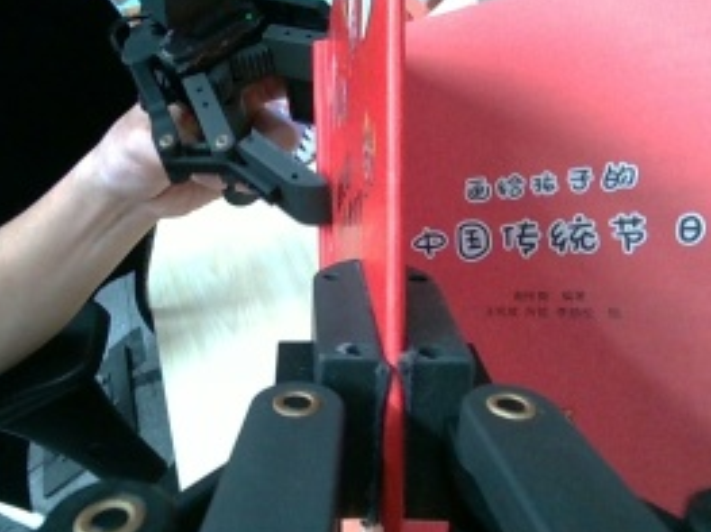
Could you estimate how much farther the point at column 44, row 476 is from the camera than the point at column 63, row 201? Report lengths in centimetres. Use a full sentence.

Measured from the camera, the point at column 44, row 476 sits behind the point at column 63, row 201 by 94.0 cm.

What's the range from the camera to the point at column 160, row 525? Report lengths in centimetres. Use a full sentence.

The depth of the point at column 160, row 525 is 5.0 cm.

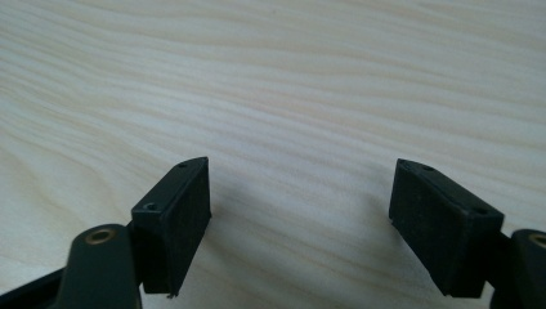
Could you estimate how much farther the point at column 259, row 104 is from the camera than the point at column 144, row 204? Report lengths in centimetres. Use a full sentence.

Measured from the camera, the point at column 259, row 104 sits behind the point at column 144, row 204 by 6.9 cm.

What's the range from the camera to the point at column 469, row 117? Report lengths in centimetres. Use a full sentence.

The depth of the point at column 469, row 117 is 12.8 cm.

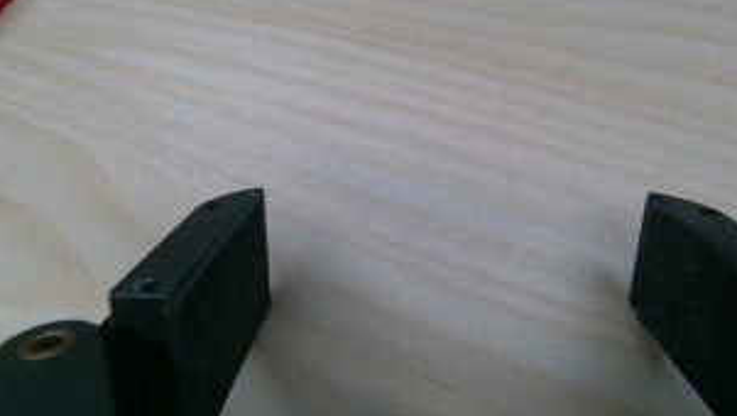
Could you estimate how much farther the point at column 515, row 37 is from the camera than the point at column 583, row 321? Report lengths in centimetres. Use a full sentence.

Measured from the camera, the point at column 515, row 37 sits behind the point at column 583, row 321 by 3.5 cm.

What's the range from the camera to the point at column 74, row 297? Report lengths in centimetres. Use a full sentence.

The depth of the point at column 74, row 297 is 10.8 cm.

